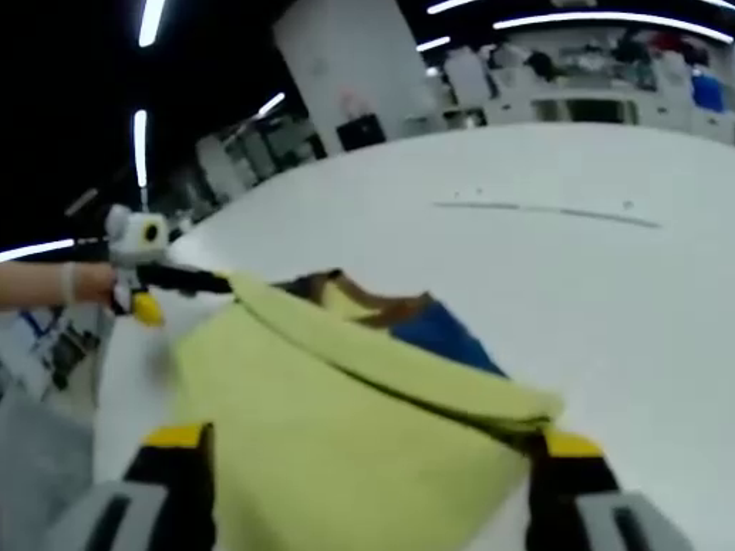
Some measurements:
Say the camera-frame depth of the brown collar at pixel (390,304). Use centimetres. The depth is 24.1 centimetres.
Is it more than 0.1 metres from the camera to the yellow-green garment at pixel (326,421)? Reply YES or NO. YES
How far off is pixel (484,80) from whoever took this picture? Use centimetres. Maybe 179.8 centimetres.
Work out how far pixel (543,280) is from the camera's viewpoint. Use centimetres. Its depth is about 20.5 centimetres.
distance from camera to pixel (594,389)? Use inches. 4.7 inches, roughly.
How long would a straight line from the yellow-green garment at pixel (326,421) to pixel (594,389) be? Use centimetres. Looks like 15.9 centimetres.
